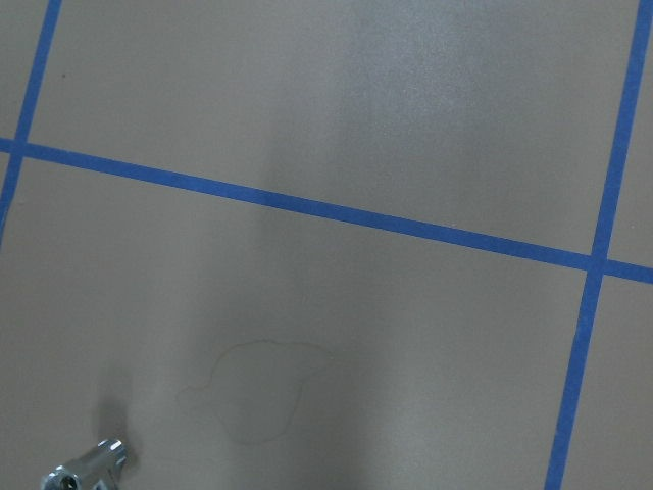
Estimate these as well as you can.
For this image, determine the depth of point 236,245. around 0.321 metres
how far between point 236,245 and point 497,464 around 0.223 metres
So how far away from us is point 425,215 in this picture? around 0.313 metres
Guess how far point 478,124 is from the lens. around 0.313 metres
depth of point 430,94 around 0.316 metres
